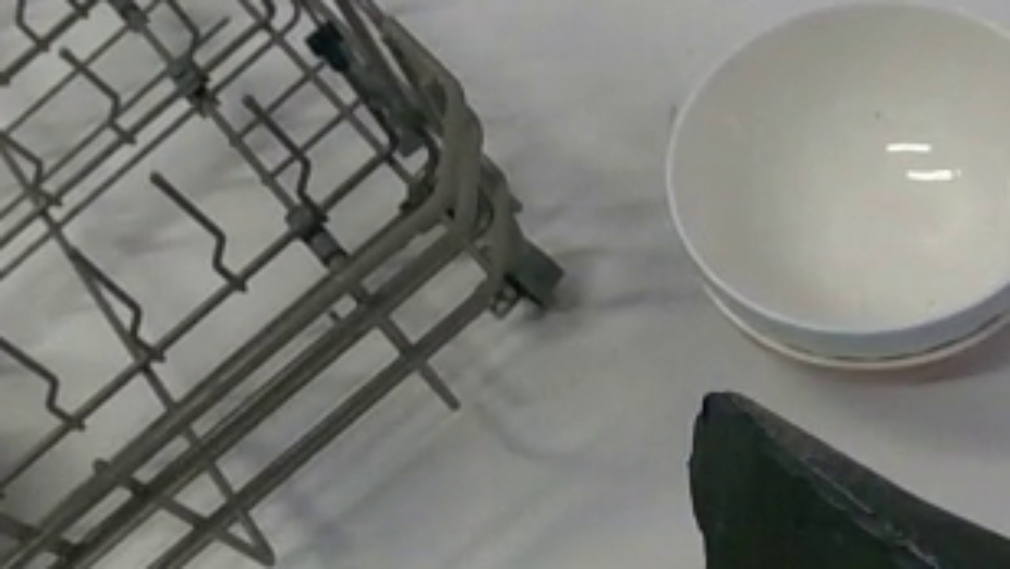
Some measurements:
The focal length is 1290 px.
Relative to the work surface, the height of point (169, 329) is 0 millimetres.
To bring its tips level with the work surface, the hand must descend 323 millimetres.
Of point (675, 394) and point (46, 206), point (675, 394) is lower.
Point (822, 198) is 26 millimetres above the work surface.
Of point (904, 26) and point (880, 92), point (904, 26) is higher.
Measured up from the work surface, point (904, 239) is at 20 millimetres.
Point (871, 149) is 38 millimetres above the work surface.
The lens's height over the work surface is 453 millimetres.
